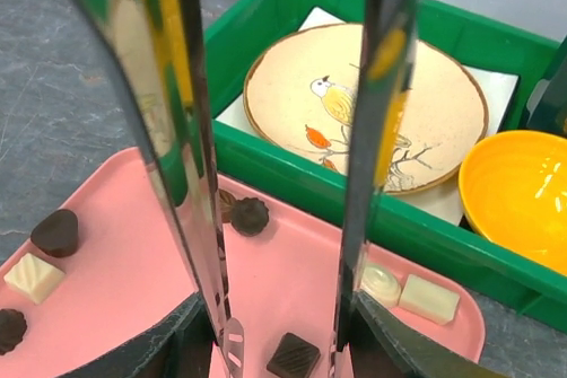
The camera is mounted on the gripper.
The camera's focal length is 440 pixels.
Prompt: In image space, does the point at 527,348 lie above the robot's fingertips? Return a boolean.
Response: False.

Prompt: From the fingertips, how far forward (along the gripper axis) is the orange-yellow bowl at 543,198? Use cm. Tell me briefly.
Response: About 15.2 centimeters along the axis.

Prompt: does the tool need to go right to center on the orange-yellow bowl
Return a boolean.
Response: True

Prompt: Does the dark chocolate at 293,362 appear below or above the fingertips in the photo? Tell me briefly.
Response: The dark chocolate at 293,362 appears below the fingertips in the photo.

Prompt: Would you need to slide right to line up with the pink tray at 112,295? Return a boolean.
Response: False

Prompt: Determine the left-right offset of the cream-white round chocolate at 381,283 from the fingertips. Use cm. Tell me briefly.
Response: Something like 6.6 centimeters right.

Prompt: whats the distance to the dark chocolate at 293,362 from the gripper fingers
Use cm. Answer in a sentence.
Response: The dark chocolate at 293,362 is 13.3 centimeters away.

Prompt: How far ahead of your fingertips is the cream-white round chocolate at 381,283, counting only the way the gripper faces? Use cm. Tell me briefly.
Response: 9.0 centimeters ahead.

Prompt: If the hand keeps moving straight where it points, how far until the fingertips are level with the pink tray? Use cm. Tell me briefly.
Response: 8.6 centimeters along the approach axis.

